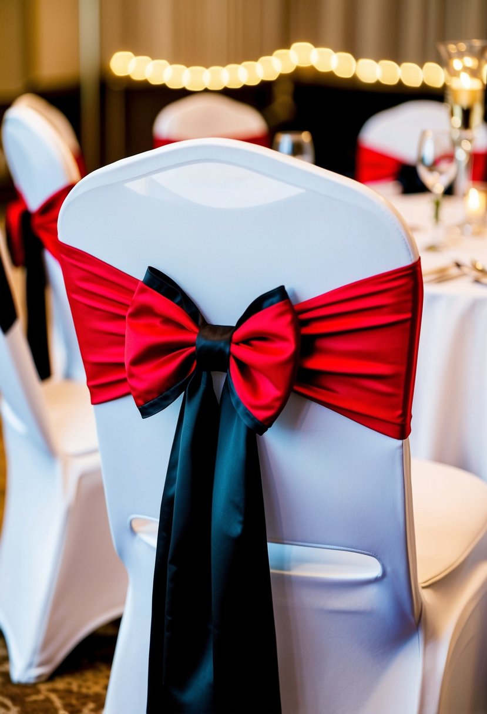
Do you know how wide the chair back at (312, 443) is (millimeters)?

469 millimeters

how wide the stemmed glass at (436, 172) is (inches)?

2.9 inches

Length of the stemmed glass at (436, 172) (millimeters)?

220 millimeters

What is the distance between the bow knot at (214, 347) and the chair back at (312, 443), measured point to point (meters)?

0.183 meters

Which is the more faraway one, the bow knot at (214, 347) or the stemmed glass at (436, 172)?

the stemmed glass

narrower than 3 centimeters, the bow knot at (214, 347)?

nope

